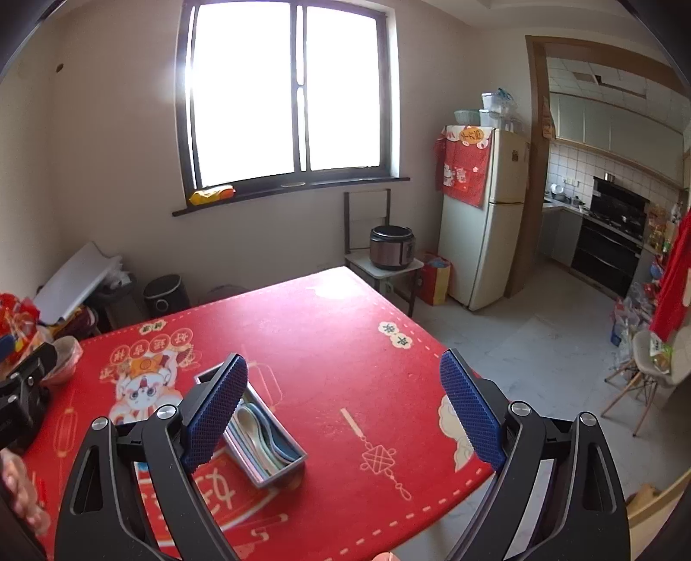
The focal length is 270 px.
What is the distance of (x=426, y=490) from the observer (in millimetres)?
311

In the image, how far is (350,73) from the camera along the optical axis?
138.6 centimetres

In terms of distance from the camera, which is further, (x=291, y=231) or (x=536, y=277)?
(x=536, y=277)

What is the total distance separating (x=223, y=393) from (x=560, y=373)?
198.2 cm

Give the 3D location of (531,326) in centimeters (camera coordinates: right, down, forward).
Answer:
(151.2, 31.4, 170.4)

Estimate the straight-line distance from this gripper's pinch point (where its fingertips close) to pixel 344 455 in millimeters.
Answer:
352

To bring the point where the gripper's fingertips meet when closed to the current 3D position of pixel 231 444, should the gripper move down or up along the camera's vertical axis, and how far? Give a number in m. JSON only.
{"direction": "down", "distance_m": 0.218}

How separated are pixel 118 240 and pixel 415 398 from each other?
1.56 meters

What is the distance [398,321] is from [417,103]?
1.71 meters

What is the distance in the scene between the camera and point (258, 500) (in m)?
0.30

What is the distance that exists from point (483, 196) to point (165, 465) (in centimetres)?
187.8

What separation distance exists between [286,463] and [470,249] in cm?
182.1

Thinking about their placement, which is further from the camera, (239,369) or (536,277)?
(536,277)

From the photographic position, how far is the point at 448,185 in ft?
5.75

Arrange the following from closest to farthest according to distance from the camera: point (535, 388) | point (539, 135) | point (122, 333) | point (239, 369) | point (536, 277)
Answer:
point (239, 369) → point (122, 333) → point (535, 388) → point (539, 135) → point (536, 277)

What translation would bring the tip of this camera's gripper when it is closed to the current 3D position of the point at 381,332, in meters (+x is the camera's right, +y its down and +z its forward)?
(0.102, 0.078, 0.532)

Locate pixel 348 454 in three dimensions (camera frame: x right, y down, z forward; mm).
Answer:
(13, 281, 384)

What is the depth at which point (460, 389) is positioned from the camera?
3.66 inches

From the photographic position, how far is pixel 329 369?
1.831ft

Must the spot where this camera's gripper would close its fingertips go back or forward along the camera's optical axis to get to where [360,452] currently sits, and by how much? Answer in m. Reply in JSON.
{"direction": "forward", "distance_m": 0.257}

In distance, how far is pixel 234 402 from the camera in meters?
0.10

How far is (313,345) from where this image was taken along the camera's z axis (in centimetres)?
62.7

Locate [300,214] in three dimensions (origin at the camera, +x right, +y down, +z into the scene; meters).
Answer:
(-0.240, -0.436, 1.555)

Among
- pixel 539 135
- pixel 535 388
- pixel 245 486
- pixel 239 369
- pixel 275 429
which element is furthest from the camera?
pixel 539 135

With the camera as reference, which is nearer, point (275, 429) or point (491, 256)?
point (275, 429)

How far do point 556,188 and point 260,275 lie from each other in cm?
376.4

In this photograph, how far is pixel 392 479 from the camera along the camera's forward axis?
338mm
